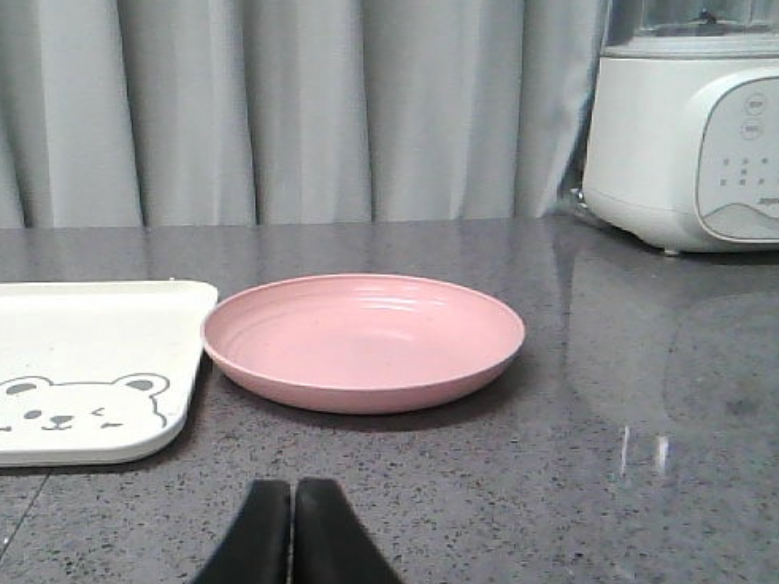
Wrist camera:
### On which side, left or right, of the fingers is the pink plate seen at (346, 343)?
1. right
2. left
1. right

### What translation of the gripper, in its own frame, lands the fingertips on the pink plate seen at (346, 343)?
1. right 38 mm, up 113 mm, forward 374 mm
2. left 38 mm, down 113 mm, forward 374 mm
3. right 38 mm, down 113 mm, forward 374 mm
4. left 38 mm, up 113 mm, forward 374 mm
3. right 38 mm, down 113 mm, forward 374 mm

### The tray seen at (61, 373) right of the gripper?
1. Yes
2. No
2. No

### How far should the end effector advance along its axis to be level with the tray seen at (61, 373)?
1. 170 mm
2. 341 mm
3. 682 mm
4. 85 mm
2. 341 mm

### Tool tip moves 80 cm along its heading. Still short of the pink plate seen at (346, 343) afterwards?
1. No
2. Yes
1. No

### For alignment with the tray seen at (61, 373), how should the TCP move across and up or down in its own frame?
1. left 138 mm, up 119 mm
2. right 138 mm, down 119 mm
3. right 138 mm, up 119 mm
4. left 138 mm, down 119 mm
4. left 138 mm, down 119 mm

